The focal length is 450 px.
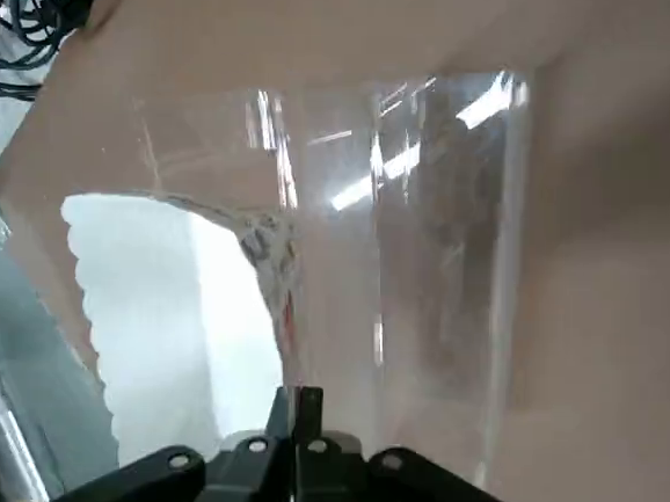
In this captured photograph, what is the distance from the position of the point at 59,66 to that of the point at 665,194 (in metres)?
0.500

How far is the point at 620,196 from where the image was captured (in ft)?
0.834

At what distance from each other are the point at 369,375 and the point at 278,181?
17.5cm

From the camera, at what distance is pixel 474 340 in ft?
1.049

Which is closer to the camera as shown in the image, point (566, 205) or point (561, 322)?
point (566, 205)

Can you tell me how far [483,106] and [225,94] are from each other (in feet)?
0.629

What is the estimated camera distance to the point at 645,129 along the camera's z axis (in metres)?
0.240

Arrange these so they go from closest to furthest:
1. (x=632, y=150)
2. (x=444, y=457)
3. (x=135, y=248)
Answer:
(x=135, y=248), (x=632, y=150), (x=444, y=457)

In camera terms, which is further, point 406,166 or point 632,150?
point 406,166

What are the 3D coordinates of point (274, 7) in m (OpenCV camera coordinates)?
(-0.041, -0.165, 0.308)

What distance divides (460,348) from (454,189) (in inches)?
4.61

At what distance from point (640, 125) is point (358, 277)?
0.197 m

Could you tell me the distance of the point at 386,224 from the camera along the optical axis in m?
0.319

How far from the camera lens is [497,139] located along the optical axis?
270mm

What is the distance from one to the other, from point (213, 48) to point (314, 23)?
8.7cm

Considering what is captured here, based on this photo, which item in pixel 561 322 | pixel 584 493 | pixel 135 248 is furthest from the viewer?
pixel 584 493

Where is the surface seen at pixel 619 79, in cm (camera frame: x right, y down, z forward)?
(14.8, -8.9, 23.8)

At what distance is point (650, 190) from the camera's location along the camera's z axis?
0.247 m

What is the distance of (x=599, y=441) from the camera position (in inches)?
12.03

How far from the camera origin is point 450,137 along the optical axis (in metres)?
0.281

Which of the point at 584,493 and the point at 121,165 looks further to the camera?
the point at 121,165

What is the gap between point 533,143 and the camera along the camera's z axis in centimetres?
26.4

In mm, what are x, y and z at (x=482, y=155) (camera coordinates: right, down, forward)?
(90, -58, 277)
